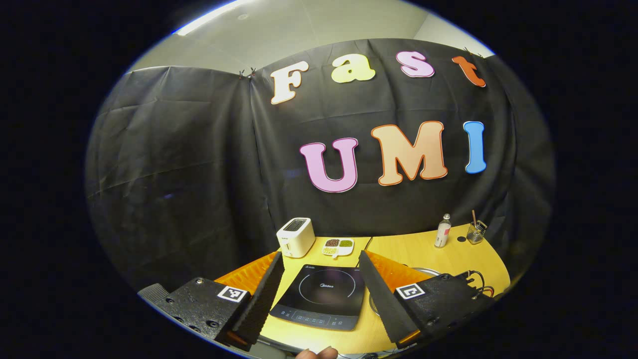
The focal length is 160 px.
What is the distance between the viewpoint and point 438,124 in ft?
1.650

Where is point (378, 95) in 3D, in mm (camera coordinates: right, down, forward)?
(257, -433, 573)

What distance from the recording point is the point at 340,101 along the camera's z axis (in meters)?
0.654

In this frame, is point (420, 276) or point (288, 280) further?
point (288, 280)

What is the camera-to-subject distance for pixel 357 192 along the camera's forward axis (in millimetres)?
756

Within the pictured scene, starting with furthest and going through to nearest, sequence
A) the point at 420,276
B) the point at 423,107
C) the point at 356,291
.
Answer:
the point at 423,107
the point at 356,291
the point at 420,276

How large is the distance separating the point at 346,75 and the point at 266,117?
53.3cm

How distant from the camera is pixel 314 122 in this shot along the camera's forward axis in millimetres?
743

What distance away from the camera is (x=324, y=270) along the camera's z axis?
529 millimetres

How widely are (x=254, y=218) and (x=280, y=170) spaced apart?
370mm

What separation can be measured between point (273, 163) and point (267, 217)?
1.231 ft

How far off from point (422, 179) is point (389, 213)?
245 mm

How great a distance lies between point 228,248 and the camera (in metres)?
0.728

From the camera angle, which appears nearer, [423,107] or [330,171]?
[423,107]

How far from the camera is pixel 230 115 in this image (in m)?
0.762

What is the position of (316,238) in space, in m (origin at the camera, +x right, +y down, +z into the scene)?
(-0.020, 0.361, 0.856)

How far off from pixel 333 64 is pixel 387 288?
0.921 meters

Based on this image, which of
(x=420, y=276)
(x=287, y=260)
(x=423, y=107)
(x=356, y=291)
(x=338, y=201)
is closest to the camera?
(x=420, y=276)

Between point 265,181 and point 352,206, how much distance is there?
20.26 inches

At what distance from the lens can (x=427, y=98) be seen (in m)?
0.486

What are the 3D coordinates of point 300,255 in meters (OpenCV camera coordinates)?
(-0.089, 0.389, 0.681)

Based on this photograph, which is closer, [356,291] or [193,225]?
[356,291]

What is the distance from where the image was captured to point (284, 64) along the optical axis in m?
0.698
